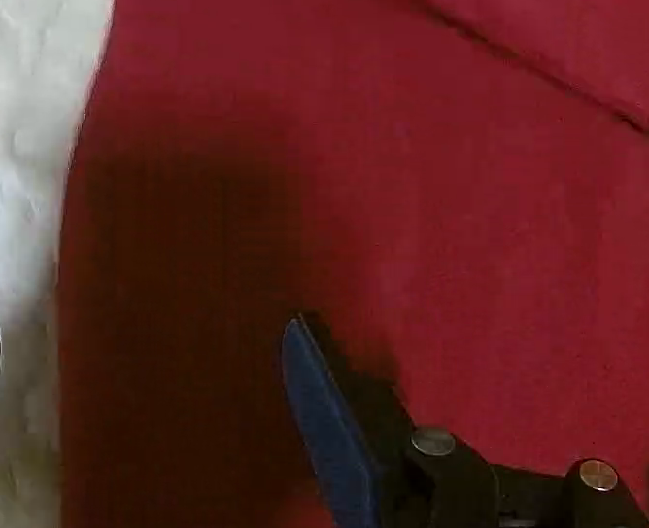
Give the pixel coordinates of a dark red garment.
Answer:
[379, 168]

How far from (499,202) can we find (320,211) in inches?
3.76

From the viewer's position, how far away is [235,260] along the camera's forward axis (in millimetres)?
189

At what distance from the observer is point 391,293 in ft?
0.71

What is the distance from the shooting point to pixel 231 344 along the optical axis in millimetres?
179

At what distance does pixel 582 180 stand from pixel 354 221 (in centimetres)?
15.5

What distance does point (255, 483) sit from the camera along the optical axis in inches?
6.58

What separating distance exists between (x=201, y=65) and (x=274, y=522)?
15.7cm

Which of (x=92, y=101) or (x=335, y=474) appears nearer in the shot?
(x=335, y=474)

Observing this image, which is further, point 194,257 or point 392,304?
point 392,304

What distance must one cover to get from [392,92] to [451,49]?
0.187ft

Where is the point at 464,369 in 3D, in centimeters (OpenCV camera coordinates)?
(5.5, 4.0, 22.2)

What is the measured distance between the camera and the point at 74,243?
0.547ft

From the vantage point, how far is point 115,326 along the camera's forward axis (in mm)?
163

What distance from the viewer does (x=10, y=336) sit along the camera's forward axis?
153mm

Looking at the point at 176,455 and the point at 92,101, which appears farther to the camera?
the point at 92,101

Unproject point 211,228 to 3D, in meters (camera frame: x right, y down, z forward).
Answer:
(-0.036, -0.011, 0.188)

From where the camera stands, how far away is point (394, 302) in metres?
0.21
